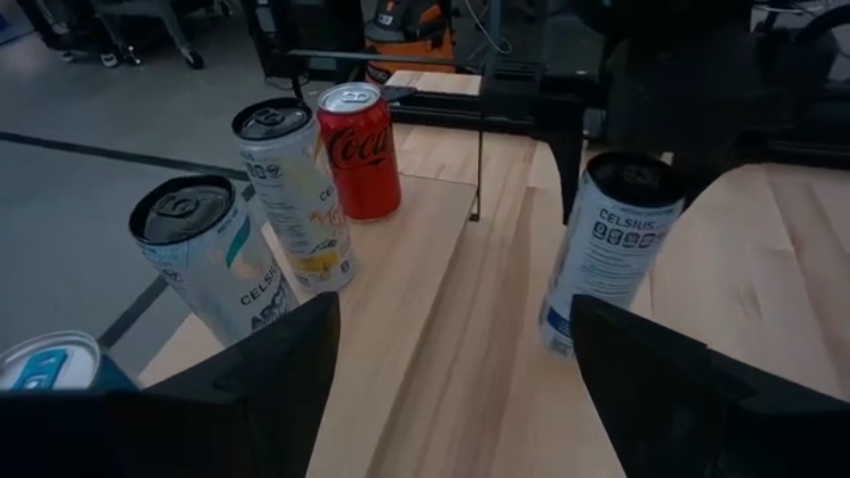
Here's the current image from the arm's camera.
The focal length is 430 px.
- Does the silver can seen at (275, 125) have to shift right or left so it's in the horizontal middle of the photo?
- Right.
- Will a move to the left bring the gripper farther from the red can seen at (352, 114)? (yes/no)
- No.
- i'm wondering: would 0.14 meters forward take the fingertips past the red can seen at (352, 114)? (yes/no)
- No.
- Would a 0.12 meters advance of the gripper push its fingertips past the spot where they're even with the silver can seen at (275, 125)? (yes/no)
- No.
